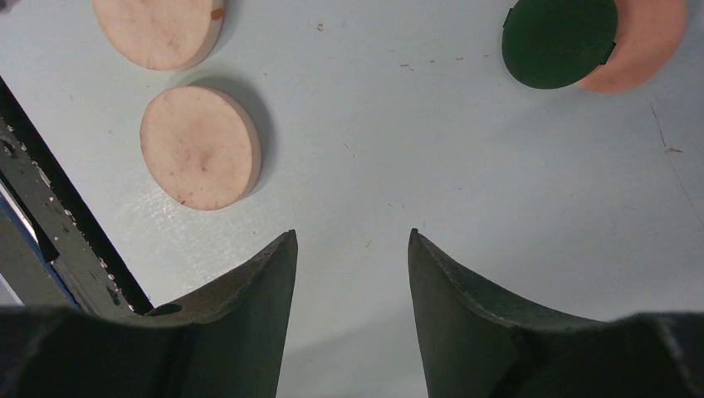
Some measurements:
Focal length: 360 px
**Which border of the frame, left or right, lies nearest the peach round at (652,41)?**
right

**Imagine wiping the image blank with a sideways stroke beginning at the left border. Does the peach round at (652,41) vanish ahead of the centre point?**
no

